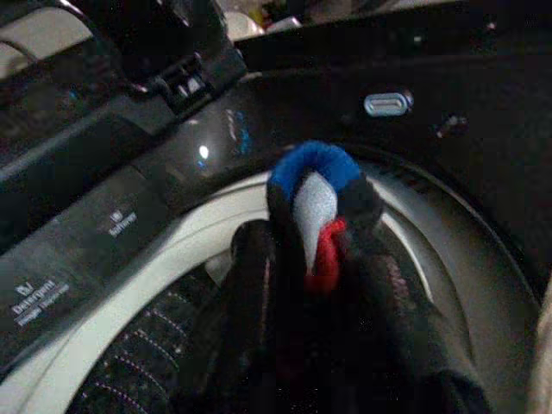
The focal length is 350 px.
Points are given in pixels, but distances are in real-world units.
measured distance point (95, 114) to point (149, 175): 10.3 centimetres
depth of point (95, 114): 33.3 centimetres
further back: point (202, 109) or point (6, 164): Point (202, 109)
nearer the camera, point (323, 290) or point (81, 196): Point (323, 290)
distance between point (280, 129) and point (6, 164): 26.3 centimetres
point (149, 175) distance to camera: 42.2 centimetres
